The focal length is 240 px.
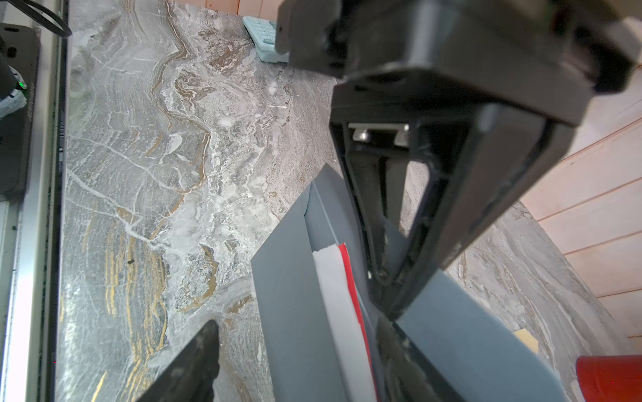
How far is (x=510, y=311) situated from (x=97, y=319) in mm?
464

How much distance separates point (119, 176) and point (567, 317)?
62.7 centimetres

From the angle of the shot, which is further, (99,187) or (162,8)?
(162,8)

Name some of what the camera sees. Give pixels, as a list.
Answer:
- grey envelope (291,300)

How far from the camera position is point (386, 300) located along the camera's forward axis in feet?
0.347

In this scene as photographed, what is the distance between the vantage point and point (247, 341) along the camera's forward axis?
0.631ft

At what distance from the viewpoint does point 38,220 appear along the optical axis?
0.547ft

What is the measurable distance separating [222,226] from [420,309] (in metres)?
0.189

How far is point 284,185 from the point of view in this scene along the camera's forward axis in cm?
28.7

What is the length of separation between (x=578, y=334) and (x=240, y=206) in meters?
0.523

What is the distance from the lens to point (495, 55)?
0.177 ft

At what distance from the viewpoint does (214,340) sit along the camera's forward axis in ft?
0.280

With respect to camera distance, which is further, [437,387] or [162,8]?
[162,8]

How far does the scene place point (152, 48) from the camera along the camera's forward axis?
30.1 cm

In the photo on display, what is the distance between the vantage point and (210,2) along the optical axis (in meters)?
0.436

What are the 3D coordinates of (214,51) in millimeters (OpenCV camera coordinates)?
(-166, -216, 353)

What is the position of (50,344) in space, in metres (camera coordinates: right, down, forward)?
(-0.177, 0.088, 0.142)

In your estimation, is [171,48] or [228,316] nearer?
[228,316]
